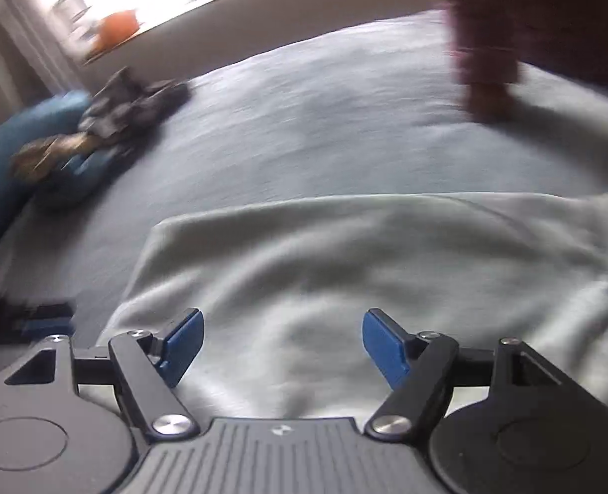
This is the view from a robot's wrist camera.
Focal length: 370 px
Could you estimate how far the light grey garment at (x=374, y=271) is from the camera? 28.7 cm.
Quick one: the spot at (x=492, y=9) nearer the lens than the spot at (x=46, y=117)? Yes.
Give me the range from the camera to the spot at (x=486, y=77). 37.1 cm.
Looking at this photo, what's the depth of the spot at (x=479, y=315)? 23.9 cm.
